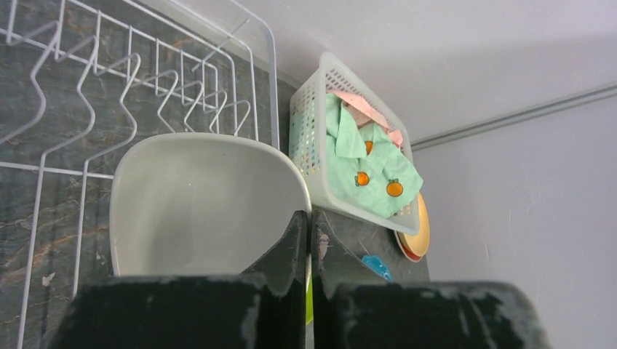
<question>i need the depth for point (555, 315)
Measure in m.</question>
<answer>0.786 m</answer>
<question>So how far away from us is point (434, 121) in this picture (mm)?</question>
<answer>913 mm</answer>
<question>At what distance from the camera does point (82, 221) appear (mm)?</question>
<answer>284 mm</answer>
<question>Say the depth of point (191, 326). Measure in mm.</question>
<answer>30 mm</answer>
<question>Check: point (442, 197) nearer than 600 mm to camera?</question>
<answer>no</answer>
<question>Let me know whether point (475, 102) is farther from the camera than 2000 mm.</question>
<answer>no</answer>
